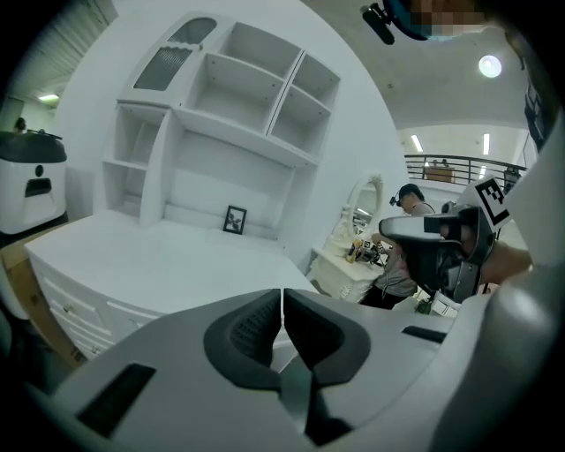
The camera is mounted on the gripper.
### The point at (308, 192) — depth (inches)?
27.6 in

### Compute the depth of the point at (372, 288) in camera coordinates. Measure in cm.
87.7 cm

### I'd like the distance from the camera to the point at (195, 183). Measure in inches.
26.5 in

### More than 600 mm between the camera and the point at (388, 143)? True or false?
true

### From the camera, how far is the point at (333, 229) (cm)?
118.7 cm

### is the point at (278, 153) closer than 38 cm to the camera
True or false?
false

